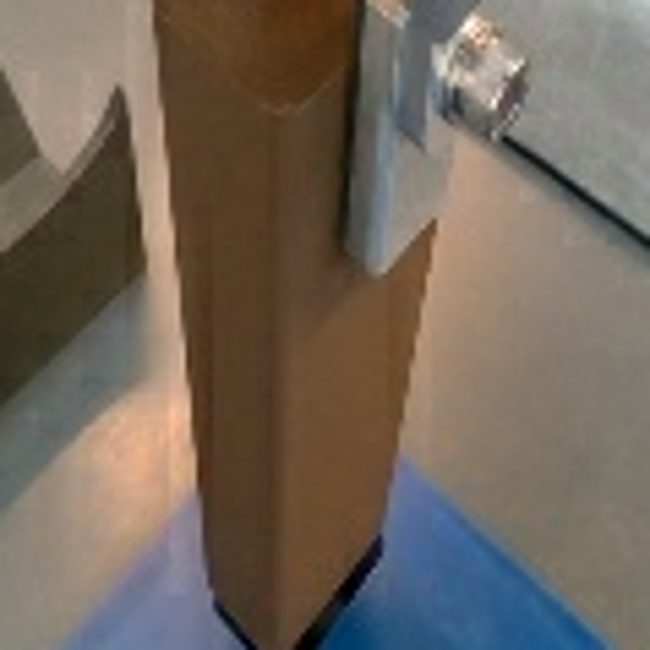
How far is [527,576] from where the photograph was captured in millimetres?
271

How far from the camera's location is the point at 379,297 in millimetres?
173

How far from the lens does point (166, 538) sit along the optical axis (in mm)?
271

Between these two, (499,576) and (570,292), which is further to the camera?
(570,292)

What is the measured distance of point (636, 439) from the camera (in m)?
0.361

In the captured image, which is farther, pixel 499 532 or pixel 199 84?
pixel 499 532

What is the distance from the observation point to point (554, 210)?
42.7cm

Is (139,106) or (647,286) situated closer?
(647,286)

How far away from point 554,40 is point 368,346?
0.298 meters

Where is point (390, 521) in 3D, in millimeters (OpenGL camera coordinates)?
(21, -48, -278)

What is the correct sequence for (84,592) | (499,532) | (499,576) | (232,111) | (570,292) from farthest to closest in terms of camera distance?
(570,292) → (499,532) → (84,592) → (499,576) → (232,111)

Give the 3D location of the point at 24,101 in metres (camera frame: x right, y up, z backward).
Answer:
(-0.160, 0.090, -0.449)

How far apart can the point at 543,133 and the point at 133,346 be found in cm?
22.0

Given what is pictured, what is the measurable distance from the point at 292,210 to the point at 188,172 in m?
0.020

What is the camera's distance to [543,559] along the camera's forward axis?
0.330m

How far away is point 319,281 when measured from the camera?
0.150m

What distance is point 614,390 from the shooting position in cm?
37.4

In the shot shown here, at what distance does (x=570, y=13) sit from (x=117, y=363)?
0.841 feet

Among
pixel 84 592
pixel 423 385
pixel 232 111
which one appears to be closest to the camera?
pixel 232 111

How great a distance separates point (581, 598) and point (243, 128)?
246mm

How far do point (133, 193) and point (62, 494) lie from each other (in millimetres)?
100

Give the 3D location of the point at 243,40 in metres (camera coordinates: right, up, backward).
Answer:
(-0.012, 0.031, -0.124)

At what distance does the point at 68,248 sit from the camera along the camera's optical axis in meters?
0.346
